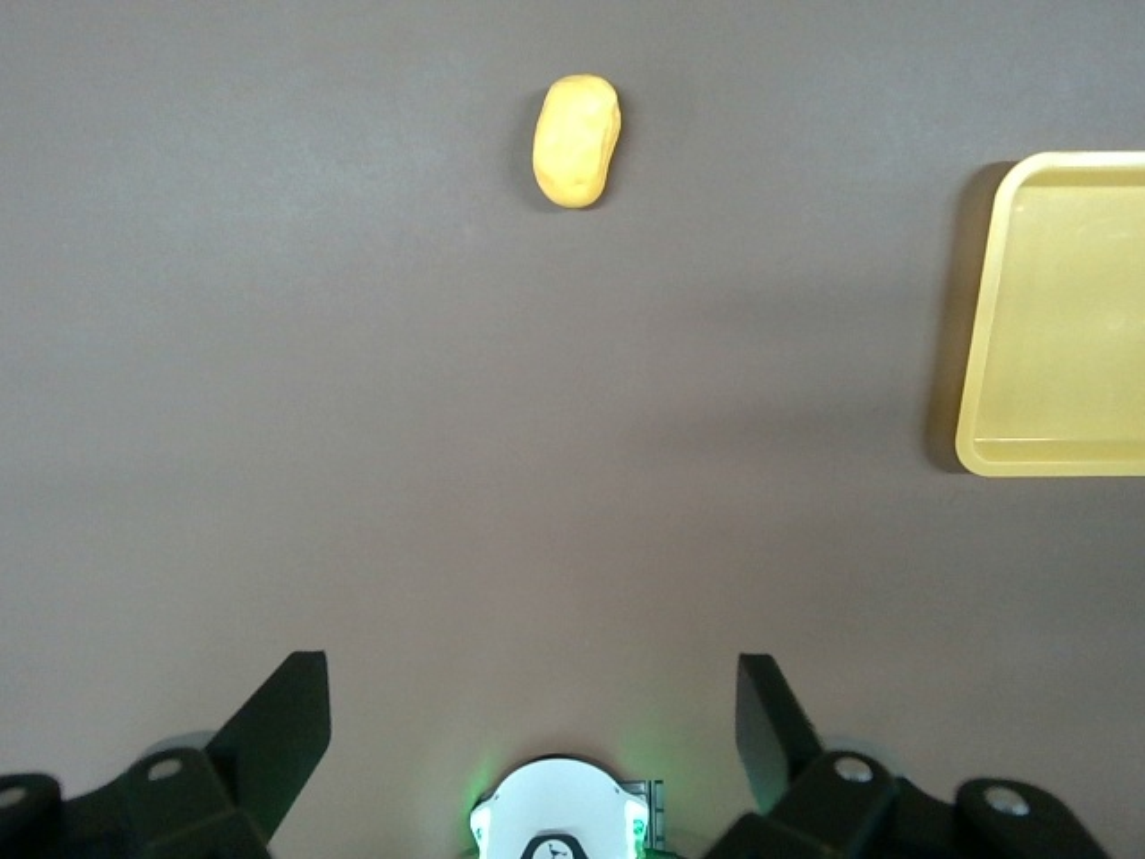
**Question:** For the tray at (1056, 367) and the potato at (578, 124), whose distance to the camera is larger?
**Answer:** tray

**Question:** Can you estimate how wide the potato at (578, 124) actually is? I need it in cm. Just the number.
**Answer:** 5.9

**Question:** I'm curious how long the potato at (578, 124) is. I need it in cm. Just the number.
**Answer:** 9.1

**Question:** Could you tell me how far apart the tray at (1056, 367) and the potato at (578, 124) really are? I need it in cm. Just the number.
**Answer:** 45.1

